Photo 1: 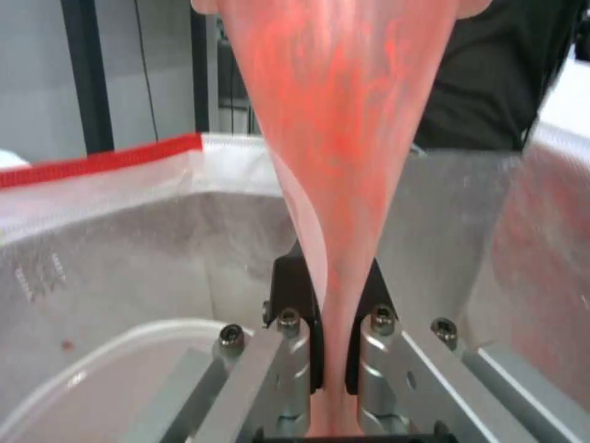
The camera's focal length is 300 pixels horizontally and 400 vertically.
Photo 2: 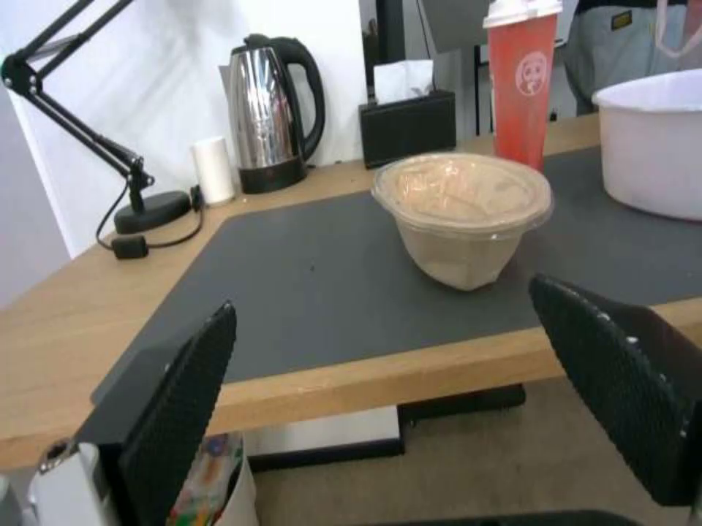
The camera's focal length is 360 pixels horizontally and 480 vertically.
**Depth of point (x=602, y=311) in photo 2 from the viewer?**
The estimated depth of point (x=602, y=311) in photo 2 from the camera is 9.1 centimeters.

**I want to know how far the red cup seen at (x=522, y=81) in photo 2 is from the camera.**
Looking through the camera, the red cup seen at (x=522, y=81) in photo 2 is about 42.6 centimeters away.

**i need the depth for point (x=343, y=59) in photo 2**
The distance from the camera to point (x=343, y=59) in photo 2 comes out to 83.5 centimeters.

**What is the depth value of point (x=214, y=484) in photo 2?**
Point (x=214, y=484) in photo 2 appears at a camera distance of 83.3 centimeters.

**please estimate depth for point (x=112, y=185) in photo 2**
The distance between the lens and point (x=112, y=185) in photo 2 is 93.3 centimeters.

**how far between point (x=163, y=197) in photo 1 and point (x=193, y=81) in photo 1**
The distance separating point (x=163, y=197) in photo 1 and point (x=193, y=81) in photo 1 is roughly 100.6 centimeters.

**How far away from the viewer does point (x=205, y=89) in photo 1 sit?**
The depth of point (x=205, y=89) in photo 1 is 114.9 centimeters.

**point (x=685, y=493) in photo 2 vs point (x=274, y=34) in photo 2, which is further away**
Of point (x=685, y=493) in photo 2 and point (x=274, y=34) in photo 2, the one farther from the camera is point (x=274, y=34) in photo 2.

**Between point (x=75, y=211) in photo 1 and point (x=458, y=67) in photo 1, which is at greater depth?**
Between point (x=75, y=211) in photo 1 and point (x=458, y=67) in photo 1, the more distant from the lens is point (x=458, y=67) in photo 1.

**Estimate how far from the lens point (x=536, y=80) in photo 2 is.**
Seen from the camera, point (x=536, y=80) in photo 2 lies at a depth of 42.5 centimeters.

